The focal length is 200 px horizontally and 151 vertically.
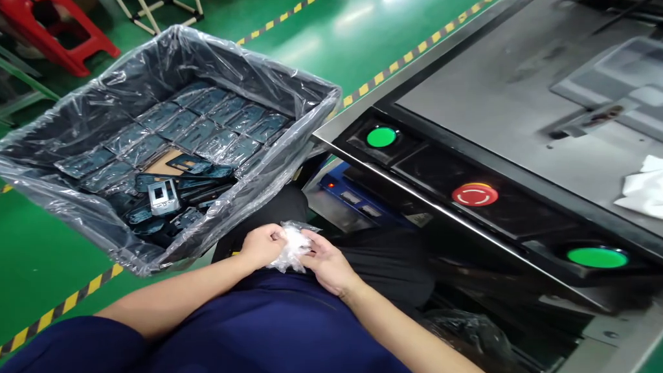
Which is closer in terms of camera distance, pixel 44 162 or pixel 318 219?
pixel 44 162

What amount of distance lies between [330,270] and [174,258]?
0.867ft

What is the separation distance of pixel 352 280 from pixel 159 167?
1.952 feet

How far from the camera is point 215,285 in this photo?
24.5 cm

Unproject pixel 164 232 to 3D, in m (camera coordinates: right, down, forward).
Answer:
(-0.375, 0.142, 0.368)

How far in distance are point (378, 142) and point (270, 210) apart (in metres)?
0.27

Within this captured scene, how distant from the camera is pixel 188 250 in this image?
0.30 metres

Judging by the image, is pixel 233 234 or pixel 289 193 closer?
pixel 233 234

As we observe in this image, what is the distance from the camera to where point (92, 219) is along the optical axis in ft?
0.82

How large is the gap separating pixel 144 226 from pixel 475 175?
0.60 metres

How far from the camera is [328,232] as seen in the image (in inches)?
42.44

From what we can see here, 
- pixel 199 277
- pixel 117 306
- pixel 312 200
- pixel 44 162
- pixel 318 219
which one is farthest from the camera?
pixel 318 219

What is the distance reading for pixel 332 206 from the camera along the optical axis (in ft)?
3.13

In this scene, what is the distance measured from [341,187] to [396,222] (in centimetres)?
25.4

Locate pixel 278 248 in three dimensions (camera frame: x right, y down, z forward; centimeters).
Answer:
(-8.5, 14.0, 33.4)

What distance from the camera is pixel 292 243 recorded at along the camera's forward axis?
383 mm

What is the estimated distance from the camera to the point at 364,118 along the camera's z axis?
13.58 inches

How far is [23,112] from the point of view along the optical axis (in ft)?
2.40

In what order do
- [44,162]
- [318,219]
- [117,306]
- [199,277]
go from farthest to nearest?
[318,219] > [44,162] > [199,277] > [117,306]

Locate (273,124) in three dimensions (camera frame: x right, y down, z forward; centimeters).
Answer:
(-16.3, -24.1, 58.9)

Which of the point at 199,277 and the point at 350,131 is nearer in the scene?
the point at 199,277

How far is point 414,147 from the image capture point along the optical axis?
355 mm

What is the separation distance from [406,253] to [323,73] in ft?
5.46
